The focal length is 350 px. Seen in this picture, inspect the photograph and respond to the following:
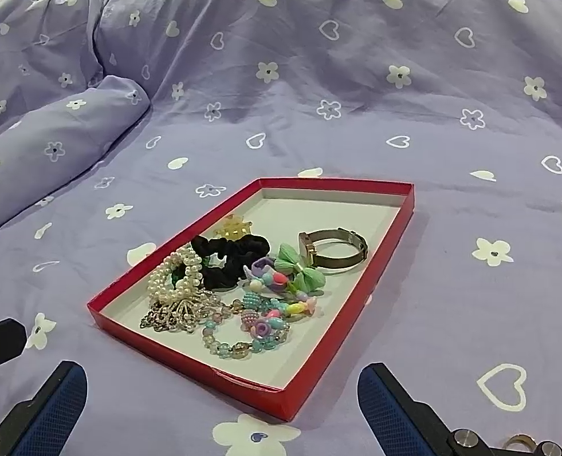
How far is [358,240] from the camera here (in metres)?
0.325

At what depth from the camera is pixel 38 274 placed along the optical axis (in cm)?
36.0

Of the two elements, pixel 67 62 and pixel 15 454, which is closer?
pixel 15 454

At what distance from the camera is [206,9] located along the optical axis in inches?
24.57

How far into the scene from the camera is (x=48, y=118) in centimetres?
62.0

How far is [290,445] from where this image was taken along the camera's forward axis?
151 mm

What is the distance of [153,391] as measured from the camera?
7.65 inches

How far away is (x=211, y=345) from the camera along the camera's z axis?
242 mm

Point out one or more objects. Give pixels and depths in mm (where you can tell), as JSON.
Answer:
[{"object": "red-rimmed tray", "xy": [356, 307], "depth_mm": 238}, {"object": "small ring", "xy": [519, 439]}]

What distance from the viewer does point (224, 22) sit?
2.048ft

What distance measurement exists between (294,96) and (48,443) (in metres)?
0.624

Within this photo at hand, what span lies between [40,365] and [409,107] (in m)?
0.609

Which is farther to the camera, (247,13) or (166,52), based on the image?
(166,52)

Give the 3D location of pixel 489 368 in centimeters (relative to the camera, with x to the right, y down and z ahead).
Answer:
(14.0, 8.4, 18.7)

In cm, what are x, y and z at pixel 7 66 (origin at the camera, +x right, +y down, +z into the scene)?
(-65.8, -44.2, 62.4)

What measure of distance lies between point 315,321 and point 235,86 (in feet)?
1.774

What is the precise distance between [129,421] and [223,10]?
715 mm

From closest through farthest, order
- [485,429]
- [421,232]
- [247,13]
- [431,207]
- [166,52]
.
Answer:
[485,429]
[421,232]
[431,207]
[247,13]
[166,52]
